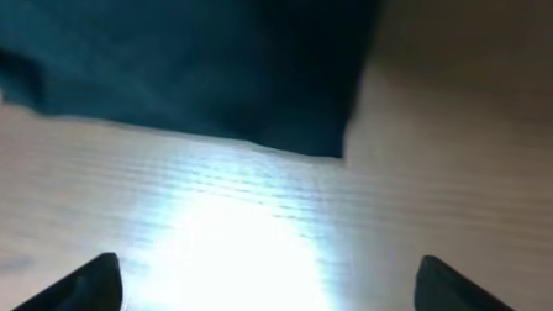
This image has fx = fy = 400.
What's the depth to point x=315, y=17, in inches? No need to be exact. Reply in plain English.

Point x=315, y=17 is at a depth of 6 inches.

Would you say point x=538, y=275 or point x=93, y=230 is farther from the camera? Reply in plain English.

Of point x=538, y=275 and point x=93, y=230, the one sitting further away is point x=93, y=230.

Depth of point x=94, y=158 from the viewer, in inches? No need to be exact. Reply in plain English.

The range from the camera to point x=94, y=158 is 7 inches.

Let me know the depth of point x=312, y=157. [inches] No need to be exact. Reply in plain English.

The depth of point x=312, y=157 is 7 inches.

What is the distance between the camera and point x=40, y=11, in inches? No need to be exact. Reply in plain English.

From where the picture was taken, point x=40, y=11 is about 7 inches away.

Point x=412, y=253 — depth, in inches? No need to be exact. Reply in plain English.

From where the picture was taken, point x=412, y=253 is about 7 inches away.

